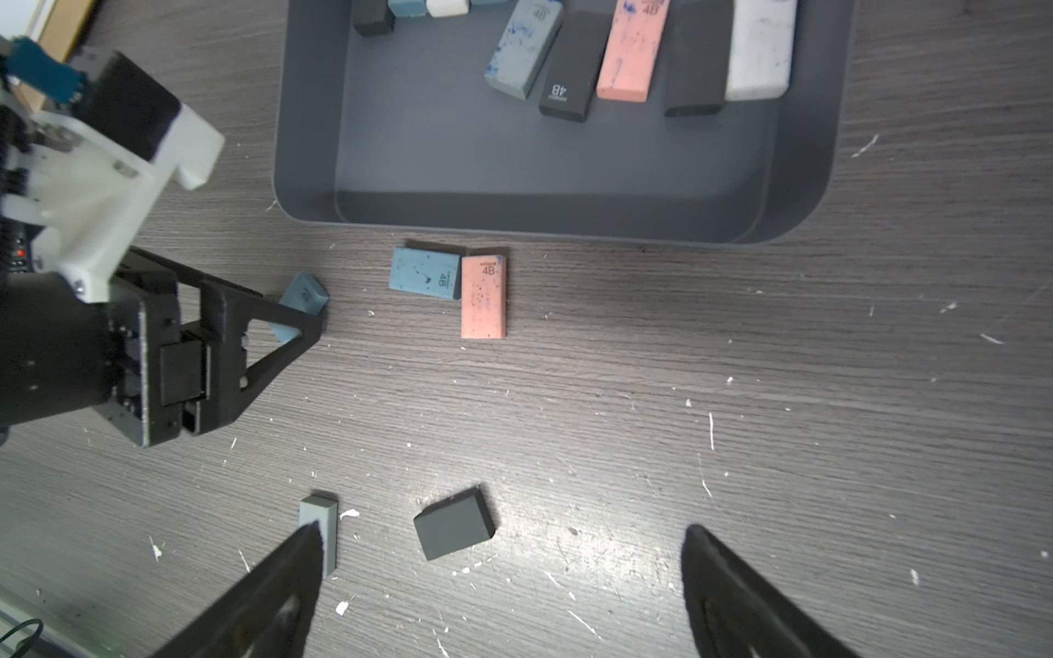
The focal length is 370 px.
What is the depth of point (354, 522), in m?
0.244
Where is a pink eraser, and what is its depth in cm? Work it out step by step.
Pixel: (483, 296)
Endpoints: (461, 296), (505, 296)
Apparent span = 505 - 461 = 44 px
Real span ~ 2.6 cm
Distance from the camera = focal length * real span / apparent span = 370 * 2.6 / 44 = 21.9 cm
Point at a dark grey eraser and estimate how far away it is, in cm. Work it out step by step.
Pixel: (454, 524)
Endpoints: (418, 537), (489, 509)
Apparent span = sqrt((489 - 418)**2 + (537 - 509)**2) = 76 px
Real span ~ 4.6 cm
Distance from the camera = focal length * real span / apparent span = 370 * 4.6 / 76 = 22.4 cm
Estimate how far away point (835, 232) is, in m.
0.166
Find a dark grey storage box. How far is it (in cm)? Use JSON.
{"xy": [569, 170], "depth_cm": 20.0}
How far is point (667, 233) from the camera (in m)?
0.185
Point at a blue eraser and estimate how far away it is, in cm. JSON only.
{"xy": [424, 273], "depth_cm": 21.7}
